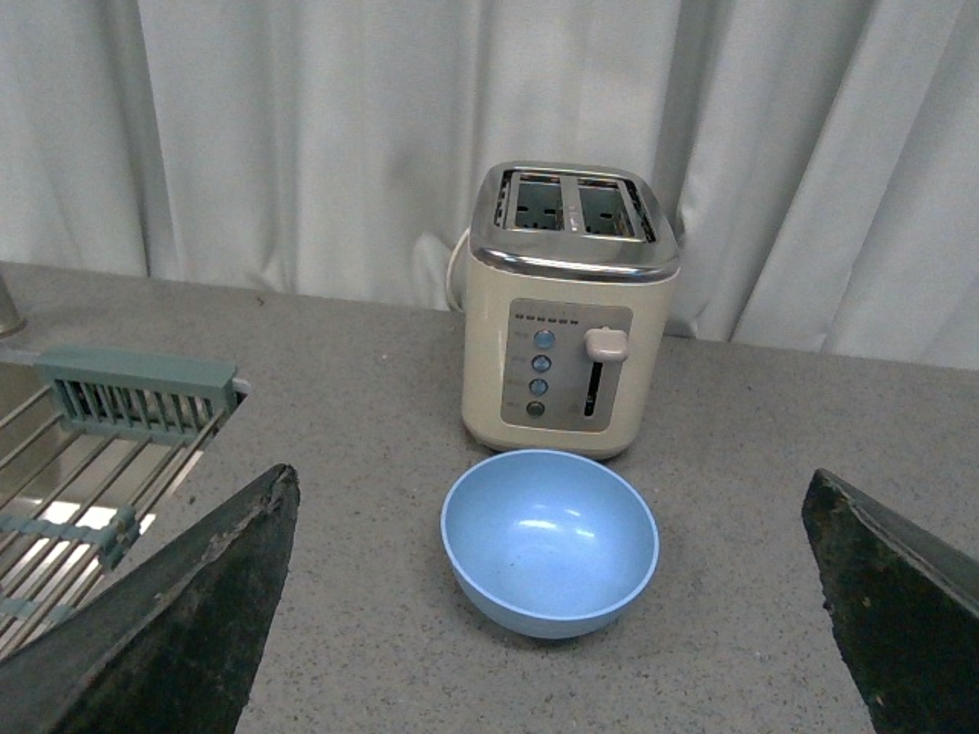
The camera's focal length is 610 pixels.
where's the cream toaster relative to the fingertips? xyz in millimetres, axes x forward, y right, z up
(303, 45, 96)
